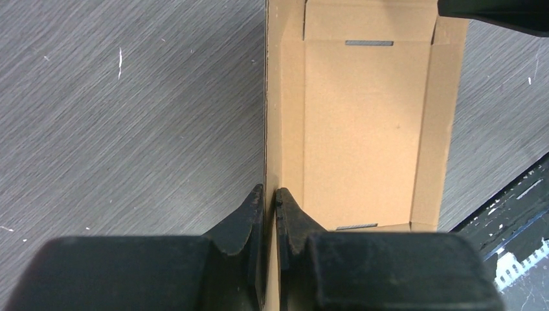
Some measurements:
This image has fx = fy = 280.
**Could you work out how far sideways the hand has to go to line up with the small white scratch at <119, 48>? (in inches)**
left: 5 inches

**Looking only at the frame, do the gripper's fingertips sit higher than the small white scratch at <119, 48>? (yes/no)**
no

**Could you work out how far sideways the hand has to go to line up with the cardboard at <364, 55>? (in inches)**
right: 4 inches

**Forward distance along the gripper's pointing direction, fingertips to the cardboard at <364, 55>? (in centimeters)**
17 centimeters

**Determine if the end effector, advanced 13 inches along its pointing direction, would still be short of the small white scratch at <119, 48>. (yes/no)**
no

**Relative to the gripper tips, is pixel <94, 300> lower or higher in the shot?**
lower

